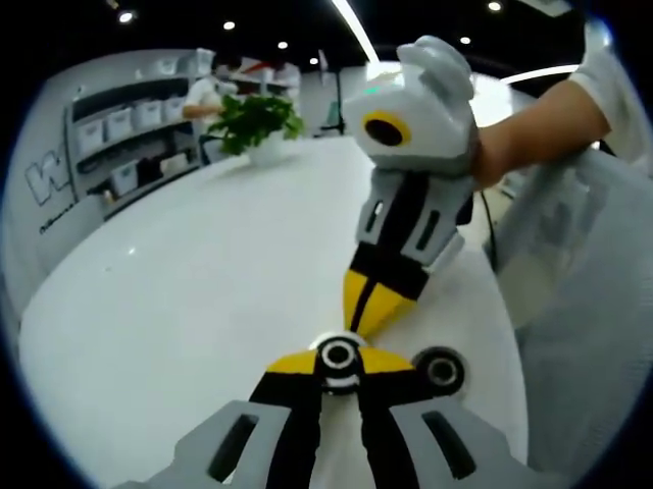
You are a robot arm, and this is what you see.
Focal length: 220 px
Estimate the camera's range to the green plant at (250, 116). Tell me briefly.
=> The depth is 58 centimetres.
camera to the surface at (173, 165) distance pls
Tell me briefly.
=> Roughly 177 centimetres.
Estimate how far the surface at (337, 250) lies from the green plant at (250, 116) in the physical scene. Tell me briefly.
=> Somewhere around 61 centimetres.
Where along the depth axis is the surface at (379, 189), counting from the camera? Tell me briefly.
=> The camera is 16 centimetres from the surface at (379, 189).
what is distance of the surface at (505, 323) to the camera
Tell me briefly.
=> Somewhere near 14 centimetres.
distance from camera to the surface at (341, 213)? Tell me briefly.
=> Somewhere near 33 centimetres.
